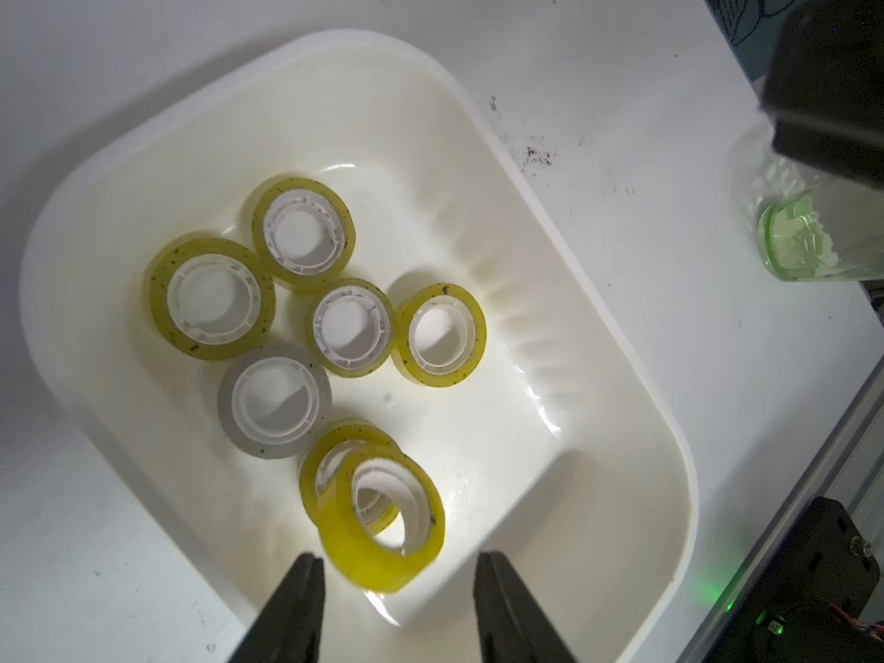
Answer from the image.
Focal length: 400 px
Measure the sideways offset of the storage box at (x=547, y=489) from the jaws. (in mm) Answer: Right by 80 millimeters
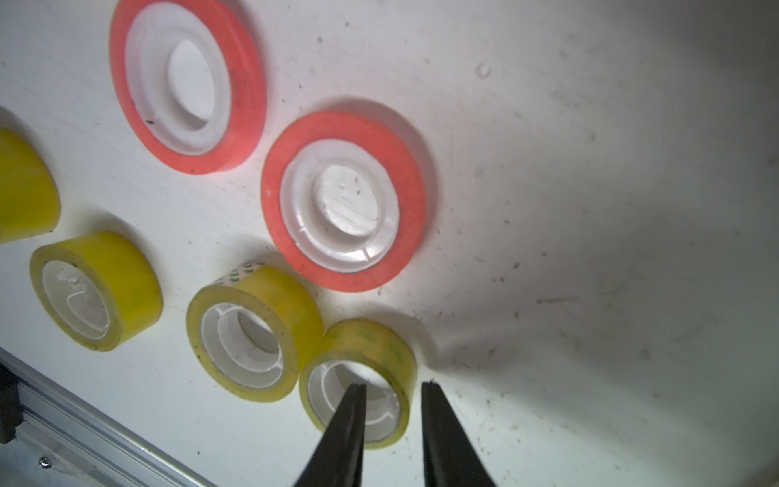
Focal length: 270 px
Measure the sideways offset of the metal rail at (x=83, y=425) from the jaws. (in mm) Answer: Left by 211 millimeters
